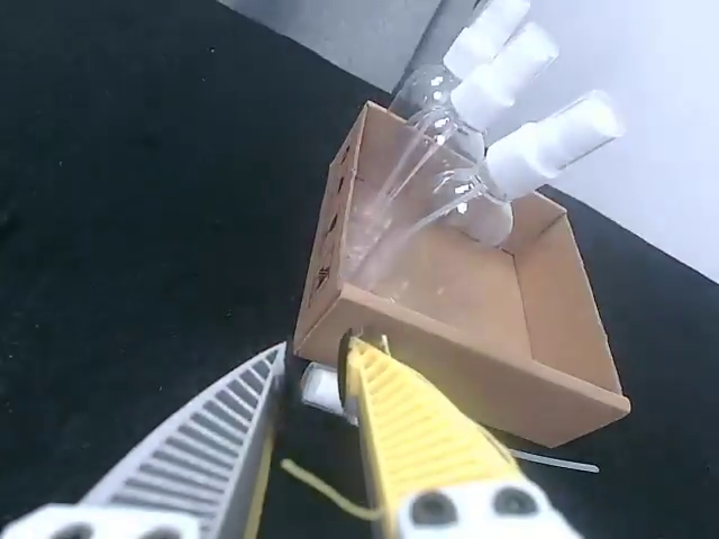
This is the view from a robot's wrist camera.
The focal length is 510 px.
Find the depth of the spot at pixel <173, 457>. Use inches. Use a full sentence.
By my estimate, the spot at pixel <173, 457> is 3.4 inches from the camera.
From where this photo was taken, how far away is the spot at pixel <522, 227>? Use inches. Use a full sentence.
Measured from the camera, the spot at pixel <522, 227> is 14.1 inches away.
Compare the depth of the spot at pixel <217, 371> and the spot at pixel <280, 313>. Which is farther? Use a full sentence.
In terms of distance to the camera, between the spot at pixel <217, 371> and the spot at pixel <280, 313> the larger belongs to the spot at pixel <280, 313>.
